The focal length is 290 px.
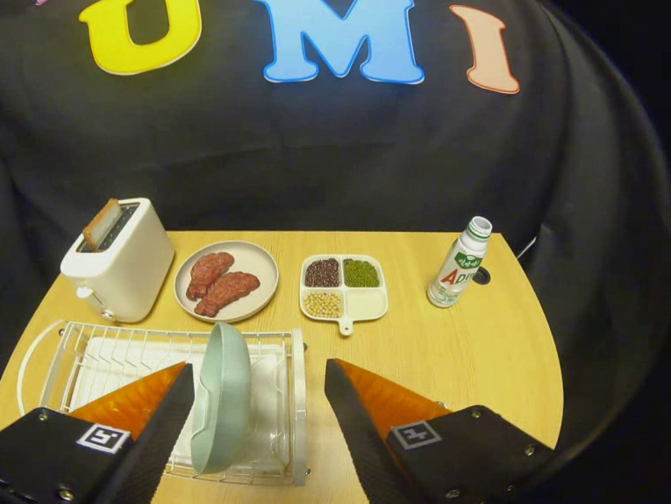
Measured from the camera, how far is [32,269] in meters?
0.493

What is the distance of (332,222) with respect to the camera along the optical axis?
0.730 metres

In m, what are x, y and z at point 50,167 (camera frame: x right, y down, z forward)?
(-0.675, -0.254, 0.409)

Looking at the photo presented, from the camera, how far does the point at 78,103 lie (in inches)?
13.16

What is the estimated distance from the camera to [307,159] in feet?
1.931

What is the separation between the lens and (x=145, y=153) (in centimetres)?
48.7

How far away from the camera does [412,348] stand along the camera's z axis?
421mm

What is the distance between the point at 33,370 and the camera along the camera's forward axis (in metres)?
0.259

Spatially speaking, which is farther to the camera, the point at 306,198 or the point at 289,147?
the point at 306,198

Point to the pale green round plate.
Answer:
(223, 399)

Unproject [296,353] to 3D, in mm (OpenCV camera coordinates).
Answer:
(-38, 129, 300)

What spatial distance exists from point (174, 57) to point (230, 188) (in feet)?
1.193

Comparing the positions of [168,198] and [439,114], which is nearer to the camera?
[439,114]

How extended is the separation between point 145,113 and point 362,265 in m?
0.556

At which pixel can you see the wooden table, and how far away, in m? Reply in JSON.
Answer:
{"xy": [466, 356], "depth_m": 0.412}

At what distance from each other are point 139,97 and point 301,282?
52.5 cm

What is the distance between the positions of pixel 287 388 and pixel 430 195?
1.927ft

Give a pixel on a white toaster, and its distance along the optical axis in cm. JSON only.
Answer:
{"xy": [121, 263], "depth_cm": 34.3}

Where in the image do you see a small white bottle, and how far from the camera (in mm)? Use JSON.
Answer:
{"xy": [460, 263], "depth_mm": 403}

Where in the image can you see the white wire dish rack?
(115,356)

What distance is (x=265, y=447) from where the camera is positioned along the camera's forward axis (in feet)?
0.925

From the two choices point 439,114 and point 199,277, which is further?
point 439,114
